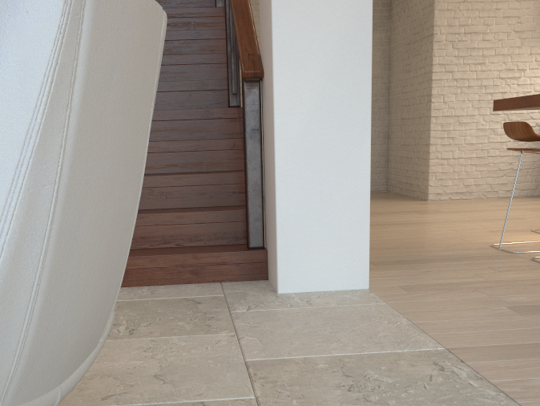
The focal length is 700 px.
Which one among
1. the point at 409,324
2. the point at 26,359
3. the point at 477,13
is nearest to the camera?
the point at 26,359

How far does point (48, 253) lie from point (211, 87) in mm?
3823

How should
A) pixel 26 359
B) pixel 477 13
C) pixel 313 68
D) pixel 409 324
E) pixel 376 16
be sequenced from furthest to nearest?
pixel 376 16, pixel 477 13, pixel 313 68, pixel 409 324, pixel 26 359

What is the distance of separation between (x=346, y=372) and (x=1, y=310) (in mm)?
1361

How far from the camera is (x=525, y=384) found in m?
2.01

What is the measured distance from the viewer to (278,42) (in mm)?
3244

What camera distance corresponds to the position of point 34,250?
1.04 m

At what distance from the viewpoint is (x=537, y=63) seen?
25.9 ft

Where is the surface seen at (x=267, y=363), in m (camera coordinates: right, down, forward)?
(-0.01, 0.53, 2.27)

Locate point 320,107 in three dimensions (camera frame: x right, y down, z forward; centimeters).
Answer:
(23, -42, 329)

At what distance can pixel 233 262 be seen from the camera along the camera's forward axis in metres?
3.65

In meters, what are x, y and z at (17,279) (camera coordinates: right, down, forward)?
(-0.38, 0.11, 1.02)

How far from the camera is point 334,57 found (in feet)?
10.8

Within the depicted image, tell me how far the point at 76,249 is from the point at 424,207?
20.8ft

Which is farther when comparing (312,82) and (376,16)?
(376,16)

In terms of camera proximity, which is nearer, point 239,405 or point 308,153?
point 239,405

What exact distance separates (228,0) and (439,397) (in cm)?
329

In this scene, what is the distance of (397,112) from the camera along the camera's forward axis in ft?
29.3

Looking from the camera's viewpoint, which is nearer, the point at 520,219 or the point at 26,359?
the point at 26,359

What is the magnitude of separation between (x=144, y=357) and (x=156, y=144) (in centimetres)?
214

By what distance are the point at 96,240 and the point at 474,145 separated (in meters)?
7.14

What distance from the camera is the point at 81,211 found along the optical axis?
1.14 metres

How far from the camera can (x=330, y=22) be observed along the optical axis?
129 inches
